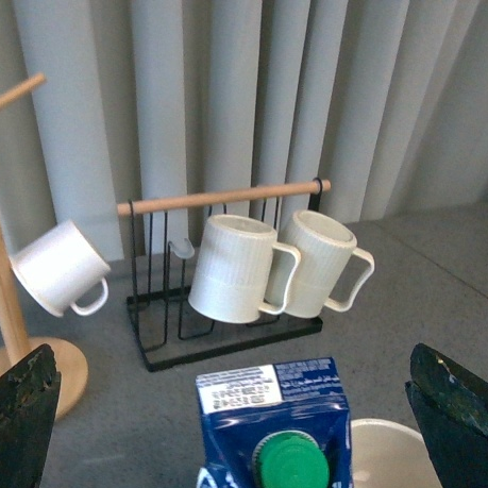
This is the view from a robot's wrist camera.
What's the remaining forward stroke to the cup at (61, 266) (m)?
0.252

right shift needed to reach the green cap at (291, 467)? Write 1 for yes and 0 for no.
1

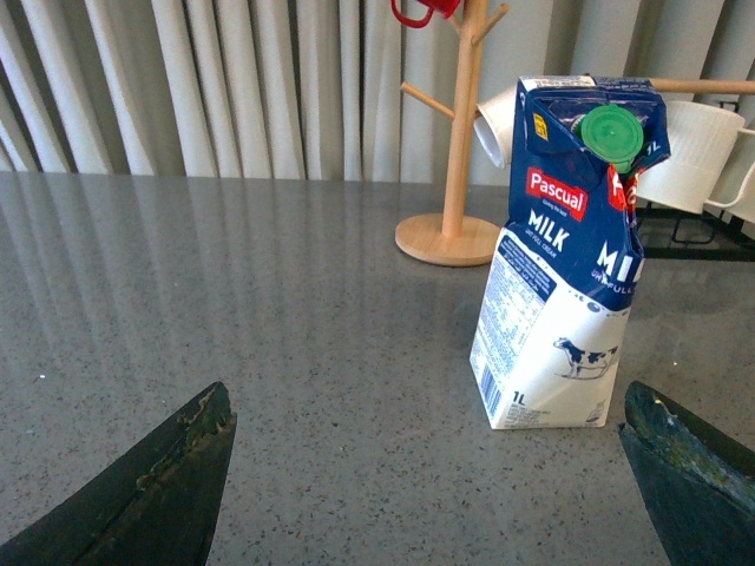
What's the remaining forward stroke to the green cap at (609, 130) (m)?
0.153

right shift needed to reach the wooden stand at (450, 238)? Write 1 for yes and 0 for no.
1

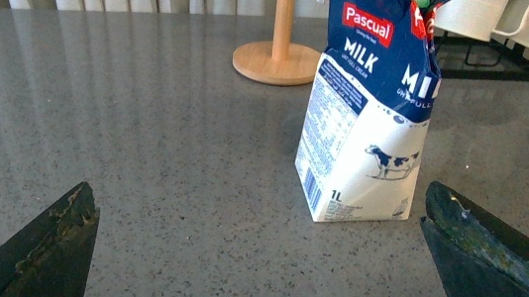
What's the remaining forward stroke to the wooden stand at (278, 61) (m)?
0.412

right shift needed to reach the wooden stand at (278, 61)? Write 1 for yes and 0 for no.
1

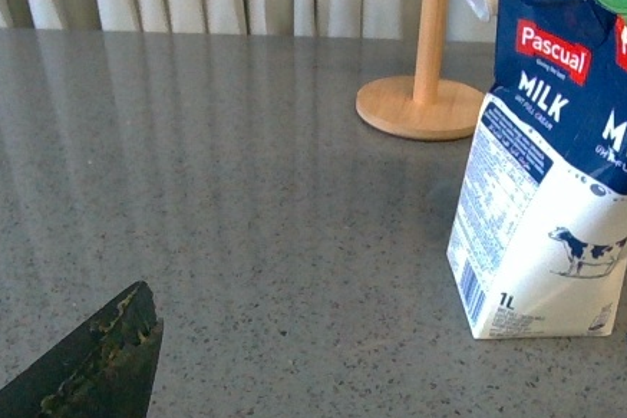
What's the remaining forward stroke to the wooden stand at (422, 107) (m)?
0.410

right shift needed to reach the wooden stand at (422, 107)? Write 1 for yes and 0 for no.
1

